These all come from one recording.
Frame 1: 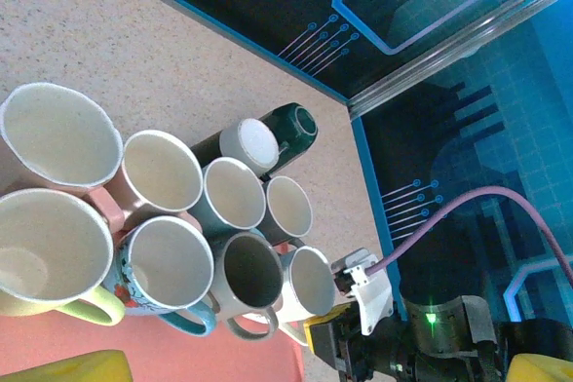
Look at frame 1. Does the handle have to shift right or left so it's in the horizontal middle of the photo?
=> right
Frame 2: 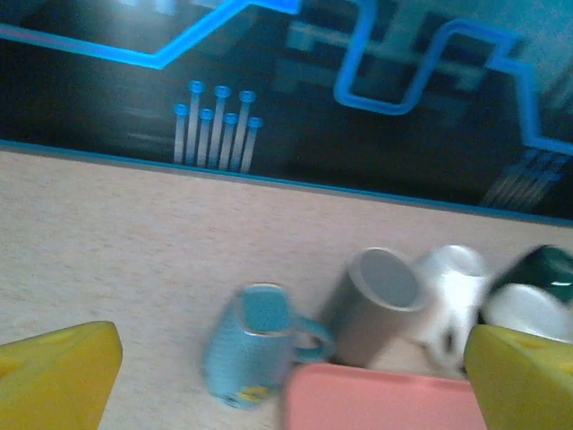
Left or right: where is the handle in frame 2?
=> right
